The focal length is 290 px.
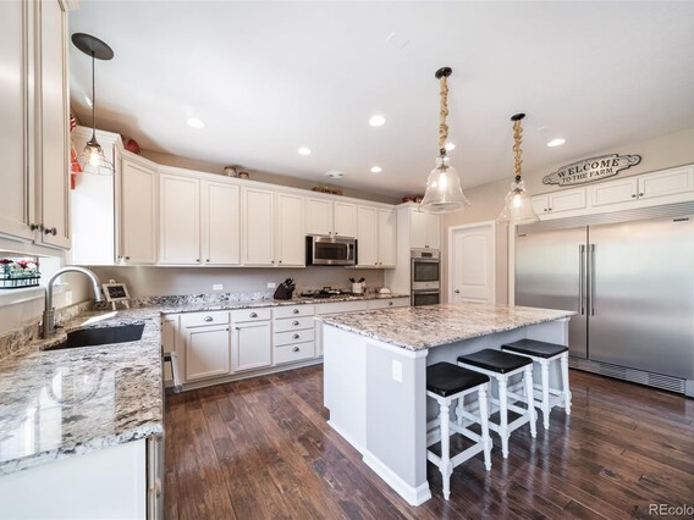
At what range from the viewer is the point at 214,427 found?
2.28 m

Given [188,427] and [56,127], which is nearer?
[56,127]

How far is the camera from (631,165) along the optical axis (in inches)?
127

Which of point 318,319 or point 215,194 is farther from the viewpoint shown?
point 215,194

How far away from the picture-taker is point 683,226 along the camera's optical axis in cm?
292

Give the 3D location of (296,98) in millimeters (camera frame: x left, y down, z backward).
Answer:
(407, -1275, -2240)

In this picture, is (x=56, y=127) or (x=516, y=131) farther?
(x=516, y=131)

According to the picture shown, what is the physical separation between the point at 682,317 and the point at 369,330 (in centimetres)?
330

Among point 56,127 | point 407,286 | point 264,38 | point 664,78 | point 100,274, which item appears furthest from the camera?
point 407,286

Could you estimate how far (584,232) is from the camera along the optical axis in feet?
11.5

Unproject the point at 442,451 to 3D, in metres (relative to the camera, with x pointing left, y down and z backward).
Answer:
(-0.54, 1.09, -1.66)

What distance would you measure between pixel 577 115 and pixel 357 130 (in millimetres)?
1916

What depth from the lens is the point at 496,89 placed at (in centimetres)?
217

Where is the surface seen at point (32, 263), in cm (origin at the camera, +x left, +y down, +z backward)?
(208, 2, -181)

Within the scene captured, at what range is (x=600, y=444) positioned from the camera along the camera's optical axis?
2110mm

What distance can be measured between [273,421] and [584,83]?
11.6 ft

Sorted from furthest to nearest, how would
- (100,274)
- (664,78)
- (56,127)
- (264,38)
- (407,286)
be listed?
(407,286) → (100,274) → (664,78) → (264,38) → (56,127)

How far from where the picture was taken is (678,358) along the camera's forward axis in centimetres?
292

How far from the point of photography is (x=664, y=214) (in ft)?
9.93

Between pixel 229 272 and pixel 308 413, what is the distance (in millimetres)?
2083

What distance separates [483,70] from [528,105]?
712mm

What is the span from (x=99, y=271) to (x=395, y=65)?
3.39 metres

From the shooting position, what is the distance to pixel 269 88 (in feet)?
6.92
